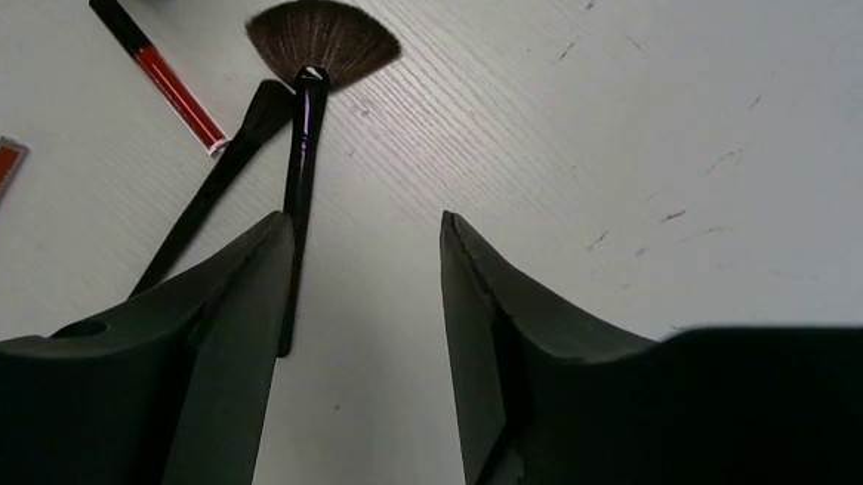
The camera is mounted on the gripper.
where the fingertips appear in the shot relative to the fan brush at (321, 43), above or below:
below
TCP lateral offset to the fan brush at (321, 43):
0.031 metres left
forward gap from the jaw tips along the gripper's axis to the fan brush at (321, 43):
0.161 metres
